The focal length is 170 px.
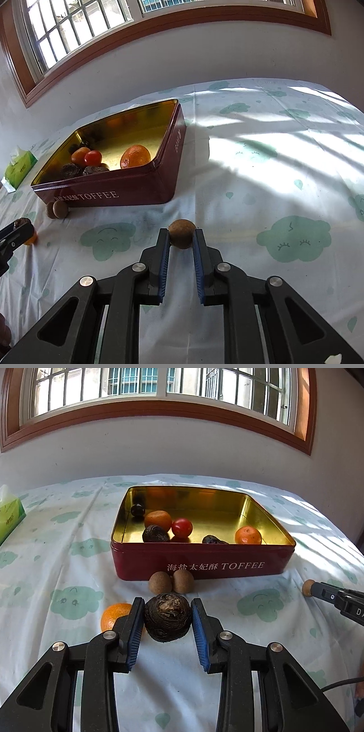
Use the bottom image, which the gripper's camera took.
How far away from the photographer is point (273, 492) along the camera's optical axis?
56.5 cm

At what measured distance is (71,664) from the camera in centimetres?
5.5

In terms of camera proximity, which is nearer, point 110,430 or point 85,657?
point 85,657

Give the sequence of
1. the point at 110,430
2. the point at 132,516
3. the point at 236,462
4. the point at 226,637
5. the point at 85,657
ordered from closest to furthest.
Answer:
1. the point at 85,657
2. the point at 226,637
3. the point at 132,516
4. the point at 110,430
5. the point at 236,462

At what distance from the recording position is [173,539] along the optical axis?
254mm

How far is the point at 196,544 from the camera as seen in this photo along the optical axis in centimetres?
16.7

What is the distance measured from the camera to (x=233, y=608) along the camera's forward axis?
17.2cm

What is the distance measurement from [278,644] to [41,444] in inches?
34.30

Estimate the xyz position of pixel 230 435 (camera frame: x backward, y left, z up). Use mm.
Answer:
(-571, -209, 467)

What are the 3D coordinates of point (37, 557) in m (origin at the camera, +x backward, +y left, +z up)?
(-0.190, 0.215, -0.009)

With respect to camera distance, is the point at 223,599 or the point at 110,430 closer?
the point at 223,599

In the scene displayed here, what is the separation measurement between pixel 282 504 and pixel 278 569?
37.4cm

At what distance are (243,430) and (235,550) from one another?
0.663 m

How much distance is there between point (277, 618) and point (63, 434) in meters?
0.831

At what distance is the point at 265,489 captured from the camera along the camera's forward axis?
56.2 cm

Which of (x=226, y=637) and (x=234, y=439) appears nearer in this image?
(x=226, y=637)

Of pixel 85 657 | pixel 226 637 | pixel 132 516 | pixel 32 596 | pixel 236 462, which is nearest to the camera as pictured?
pixel 85 657

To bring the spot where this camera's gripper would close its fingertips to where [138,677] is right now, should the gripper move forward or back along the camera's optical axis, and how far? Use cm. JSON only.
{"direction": "back", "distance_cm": 2.1}

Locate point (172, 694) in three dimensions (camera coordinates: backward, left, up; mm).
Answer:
(-99, 4, -112)

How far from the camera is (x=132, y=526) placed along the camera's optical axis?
272 mm

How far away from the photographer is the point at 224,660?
0.211ft

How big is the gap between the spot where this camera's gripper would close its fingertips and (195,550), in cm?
6.3

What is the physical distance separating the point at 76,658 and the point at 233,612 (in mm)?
152

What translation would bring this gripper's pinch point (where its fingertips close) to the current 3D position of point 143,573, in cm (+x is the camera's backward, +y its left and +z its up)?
(-5.2, 2.9, 1.5)

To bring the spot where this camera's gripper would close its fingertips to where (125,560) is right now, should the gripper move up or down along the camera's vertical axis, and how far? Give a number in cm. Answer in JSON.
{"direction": "up", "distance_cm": 3.0}

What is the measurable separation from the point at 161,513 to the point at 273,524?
17.8 centimetres

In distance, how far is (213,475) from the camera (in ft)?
2.210
